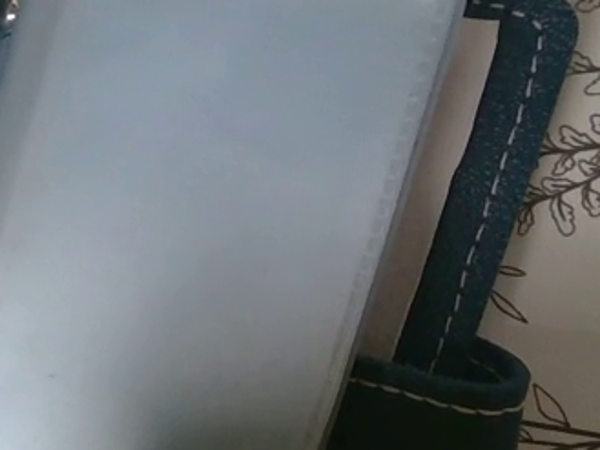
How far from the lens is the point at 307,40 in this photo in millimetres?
86

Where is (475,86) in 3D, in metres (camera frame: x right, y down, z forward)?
(0.021, -0.017, 0.093)

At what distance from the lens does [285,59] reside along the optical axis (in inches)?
3.40

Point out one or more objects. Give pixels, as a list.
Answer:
- clear sleeves (175,274)

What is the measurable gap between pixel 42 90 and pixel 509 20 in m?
0.062

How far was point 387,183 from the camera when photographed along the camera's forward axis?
0.270ft

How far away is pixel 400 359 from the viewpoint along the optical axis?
94 millimetres

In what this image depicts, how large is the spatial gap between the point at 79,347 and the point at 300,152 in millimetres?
39

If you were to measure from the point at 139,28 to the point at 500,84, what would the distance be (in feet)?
0.151

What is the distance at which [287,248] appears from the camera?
8.4 centimetres

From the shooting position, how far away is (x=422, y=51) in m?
0.083

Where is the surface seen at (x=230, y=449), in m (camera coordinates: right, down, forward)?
(-0.008, 0.027, 0.084)

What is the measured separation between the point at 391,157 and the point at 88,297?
42 millimetres

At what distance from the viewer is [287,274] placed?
84mm

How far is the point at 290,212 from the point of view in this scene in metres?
0.085
